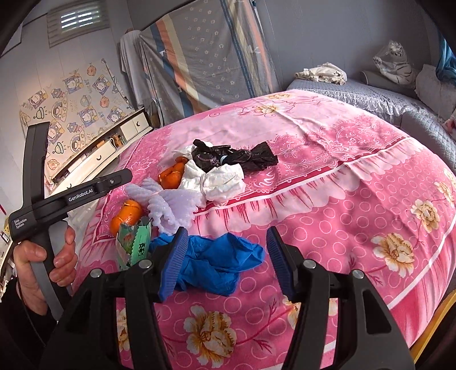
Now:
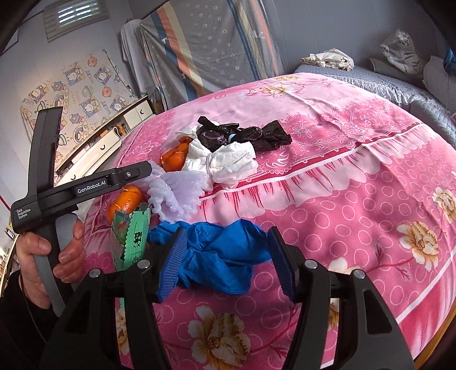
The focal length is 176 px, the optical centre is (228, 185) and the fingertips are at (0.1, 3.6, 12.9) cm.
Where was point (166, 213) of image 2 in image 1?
[165, 226]
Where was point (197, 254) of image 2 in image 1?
[192, 261]
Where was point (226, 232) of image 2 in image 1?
[215, 244]
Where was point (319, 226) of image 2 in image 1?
[297, 239]
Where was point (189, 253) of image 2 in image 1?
[185, 261]
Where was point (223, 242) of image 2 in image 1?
[213, 252]
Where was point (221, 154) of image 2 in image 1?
[213, 175]
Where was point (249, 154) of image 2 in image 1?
[237, 176]
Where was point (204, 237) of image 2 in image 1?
[197, 248]
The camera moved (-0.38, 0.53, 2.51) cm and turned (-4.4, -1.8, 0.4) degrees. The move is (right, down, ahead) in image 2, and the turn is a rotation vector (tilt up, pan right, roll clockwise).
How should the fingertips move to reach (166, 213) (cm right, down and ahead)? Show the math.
In image 1: (165, 226)
Lens distortion: small
Without the rotation = (165, 226) rotated by (4.4, 1.8, -0.4) degrees = (172, 212)
Disparity in x = 172 - 166 = 6 px, too small to triangulate
Depth by eye ≈ 14.4 cm
Right of the camera ≈ -5.3 cm
Down from the camera ≈ 2.5 cm
From the fingertips = (right, down, depth) - fingertips = (-5.3, 2.5, 14.4) - (0.1, 3.6, 12.9) = (-5.4, -1.1, 1.5) cm
Would the fingertips close on that exact spot? no
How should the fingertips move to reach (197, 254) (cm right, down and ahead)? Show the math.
In image 1: (192, 261)
Lens distortion: small
Without the rotation = (192, 261) rotated by (4.4, 1.8, -0.4) degrees = (199, 245)
Disparity in y = 245 - 254 = -9 px, too small to triangulate
Depth by eye ≈ 11.4 cm
Right of the camera ≈ -2.1 cm
Down from the camera ≈ 4.8 cm
From the fingertips = (right, down, depth) - fingertips = (-2.1, 4.8, 11.4) - (0.1, 3.6, 12.9) = (-2.2, 1.2, -1.5) cm
Would the fingertips close on that exact spot? maybe
